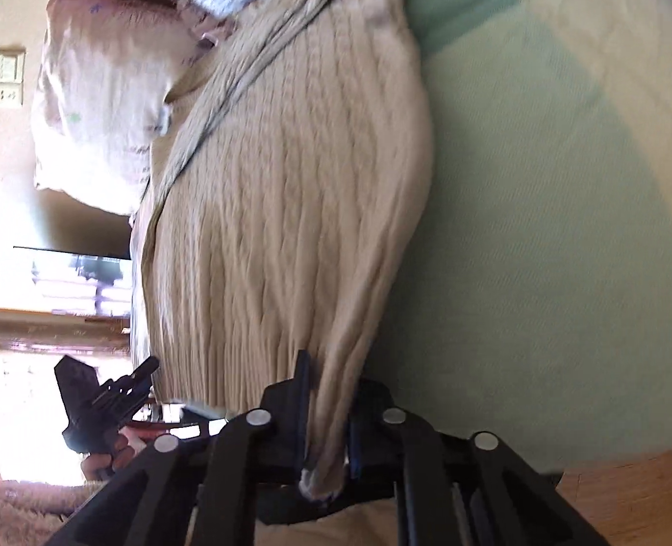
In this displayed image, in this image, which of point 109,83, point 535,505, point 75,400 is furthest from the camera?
point 109,83

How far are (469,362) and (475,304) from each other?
0.021 metres

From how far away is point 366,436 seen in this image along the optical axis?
75 mm

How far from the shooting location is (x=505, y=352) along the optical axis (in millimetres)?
88

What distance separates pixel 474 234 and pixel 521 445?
0.260ft

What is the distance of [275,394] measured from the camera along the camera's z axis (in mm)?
91

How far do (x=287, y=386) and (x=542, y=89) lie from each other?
0.460 ft

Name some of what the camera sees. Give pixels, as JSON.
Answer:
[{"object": "sweater", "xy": [277, 201]}]

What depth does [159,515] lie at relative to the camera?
4.1cm

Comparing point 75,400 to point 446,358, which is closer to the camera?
point 446,358

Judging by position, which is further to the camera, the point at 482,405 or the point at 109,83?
the point at 109,83

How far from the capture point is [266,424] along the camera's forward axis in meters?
0.073

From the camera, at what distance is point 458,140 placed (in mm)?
100

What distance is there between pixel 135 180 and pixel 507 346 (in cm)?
69.0

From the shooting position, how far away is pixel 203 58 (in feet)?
1.117

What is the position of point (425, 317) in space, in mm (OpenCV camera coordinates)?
(34, 16, 109)

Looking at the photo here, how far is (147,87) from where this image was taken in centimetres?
34.7

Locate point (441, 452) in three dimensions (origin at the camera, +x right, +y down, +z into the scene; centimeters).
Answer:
(2.8, 4.5, 6.3)
